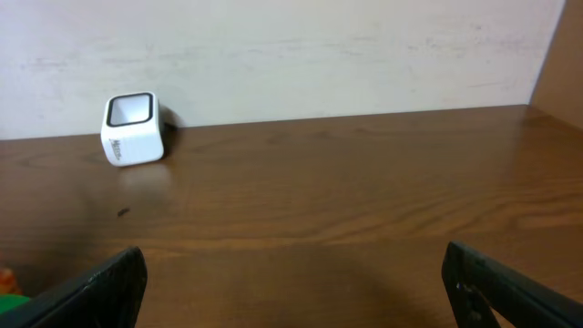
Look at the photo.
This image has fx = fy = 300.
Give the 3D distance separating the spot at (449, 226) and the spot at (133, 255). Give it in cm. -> Roughly 34.0 centimetres.
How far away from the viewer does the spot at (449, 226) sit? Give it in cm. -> Roughly 33.5 centimetres.
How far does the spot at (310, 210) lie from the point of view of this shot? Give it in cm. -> Roughly 37.1 centimetres.
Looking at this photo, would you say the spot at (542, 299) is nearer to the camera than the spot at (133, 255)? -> Yes.
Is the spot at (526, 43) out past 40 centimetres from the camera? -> Yes.
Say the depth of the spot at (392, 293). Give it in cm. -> Roughly 26.7 centimetres.
